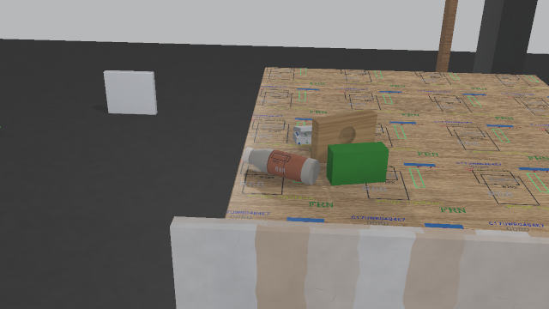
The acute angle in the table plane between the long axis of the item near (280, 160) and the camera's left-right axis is 29 degrees.
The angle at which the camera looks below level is 25 degrees.
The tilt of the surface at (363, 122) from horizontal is 90 degrees.
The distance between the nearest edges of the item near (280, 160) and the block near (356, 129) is 5cm.
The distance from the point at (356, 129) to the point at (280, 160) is 18cm.
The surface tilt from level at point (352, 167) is 90 degrees.
